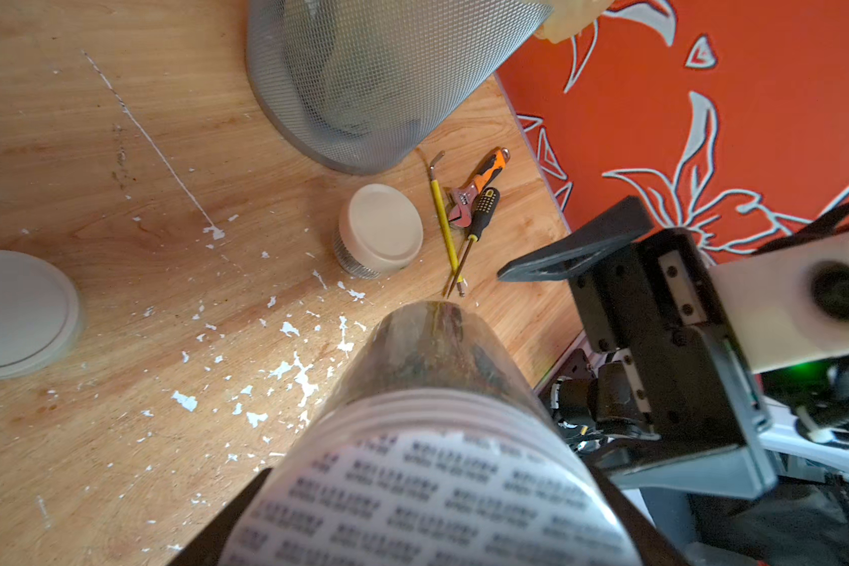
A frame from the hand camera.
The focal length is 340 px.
Prompt: What's the minimum gripper opening that fits around the round lid @ (382, 231)?
Response: about 0.077 metres

Prompt: What distance is the round lid @ (382, 231) from the camera at?
Response: about 0.323 metres

